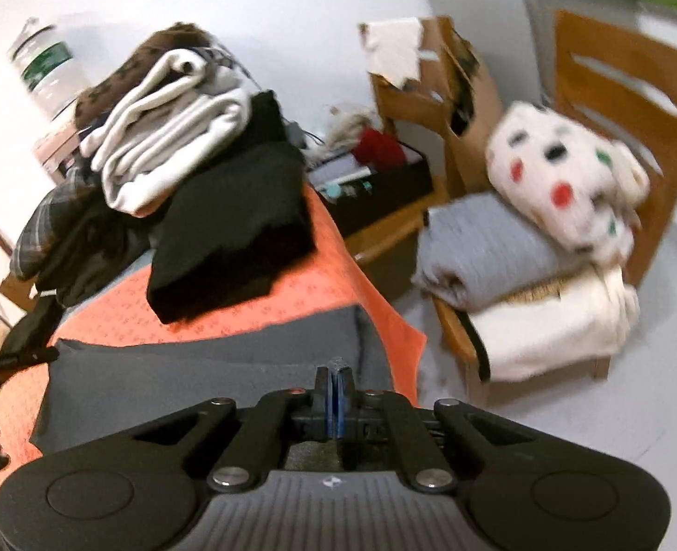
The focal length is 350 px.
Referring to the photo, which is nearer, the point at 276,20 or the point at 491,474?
the point at 491,474

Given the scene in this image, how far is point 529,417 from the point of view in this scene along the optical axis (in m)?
0.790

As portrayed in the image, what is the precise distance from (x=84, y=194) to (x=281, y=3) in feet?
2.842

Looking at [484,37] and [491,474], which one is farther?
[484,37]

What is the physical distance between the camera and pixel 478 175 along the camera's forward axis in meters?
0.710

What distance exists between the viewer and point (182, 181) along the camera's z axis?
0.414m

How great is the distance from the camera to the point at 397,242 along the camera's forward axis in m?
0.852

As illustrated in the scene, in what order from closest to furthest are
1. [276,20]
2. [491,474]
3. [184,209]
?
[491,474] < [184,209] < [276,20]

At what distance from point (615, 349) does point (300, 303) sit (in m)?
0.733

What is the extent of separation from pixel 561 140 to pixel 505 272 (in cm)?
25.4

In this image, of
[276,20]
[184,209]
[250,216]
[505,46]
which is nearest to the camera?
[250,216]

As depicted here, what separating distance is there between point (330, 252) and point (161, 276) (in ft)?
0.545

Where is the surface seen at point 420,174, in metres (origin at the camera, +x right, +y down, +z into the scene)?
(0.216, -0.267, 0.862)

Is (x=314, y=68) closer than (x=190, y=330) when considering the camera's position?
No

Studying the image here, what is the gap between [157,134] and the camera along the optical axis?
1.298 ft

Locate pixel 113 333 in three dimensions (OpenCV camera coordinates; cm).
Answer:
(-30.0, 7.3, 38.6)

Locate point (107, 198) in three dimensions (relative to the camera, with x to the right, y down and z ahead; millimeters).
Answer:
(-341, -118, 420)

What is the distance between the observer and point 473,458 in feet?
0.196

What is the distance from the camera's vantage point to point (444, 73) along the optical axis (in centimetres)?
66.5

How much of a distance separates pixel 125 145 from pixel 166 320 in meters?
0.282

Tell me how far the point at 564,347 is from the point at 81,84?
139.6cm

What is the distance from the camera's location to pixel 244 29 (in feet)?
2.777

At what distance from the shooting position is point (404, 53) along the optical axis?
80.6cm
